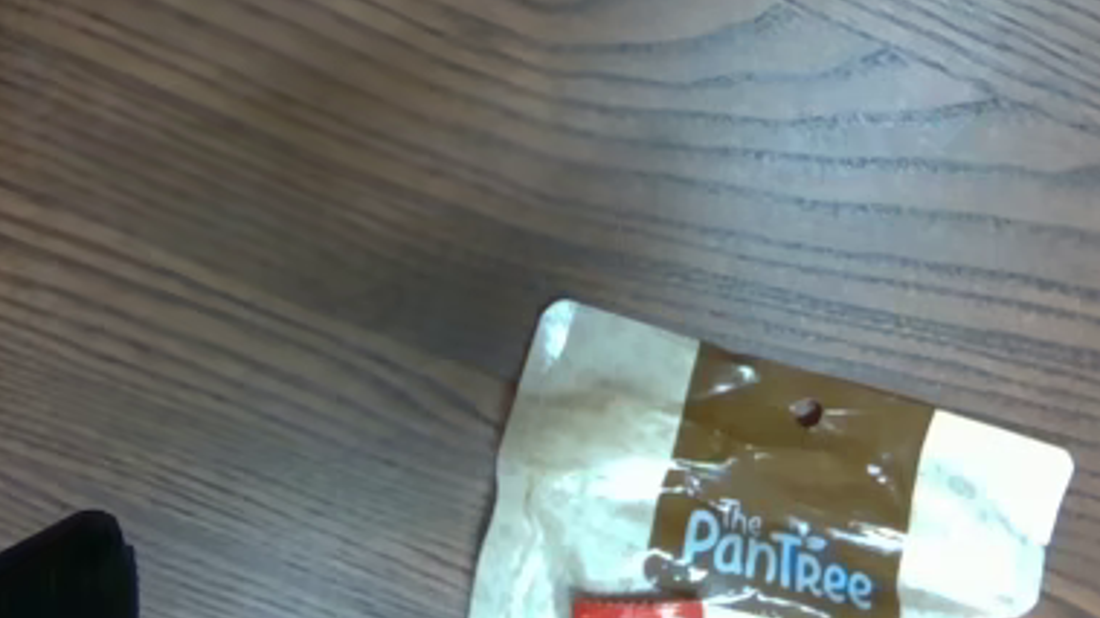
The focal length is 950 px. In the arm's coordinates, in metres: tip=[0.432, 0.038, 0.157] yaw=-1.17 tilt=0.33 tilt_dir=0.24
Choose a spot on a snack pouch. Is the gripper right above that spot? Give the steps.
Snack pouch: pixel (767, 535)
Going straight down, the gripper lands at: (581, 283)
Error right in the picture ≈ 0.049 m
Error up in the picture ≈ -0.064 m
Picture right, in the arm's axes = (cos(yaw), sin(yaw)) = (cos(-1.17), sin(-1.17)) = (0.390, -0.921)
Picture up, in the arm's axes = (-sin(yaw), cos(yaw)) = (0.921, 0.390)
Move = error right × picture right + error up × picture up = 0.049 × (0.390, -0.921) + (-0.064) × (0.921, 0.390) = (-0.040, -0.070) m
New position = tip + move = (0.432, 0.038) + (-0.040, -0.070) = (0.392, -0.032) m
Distance to move = √((-0.040)² + (-0.070)²) = 0.081 m
Lined up (within 0.02 m)? 0.081 ≥ 0.02, so no
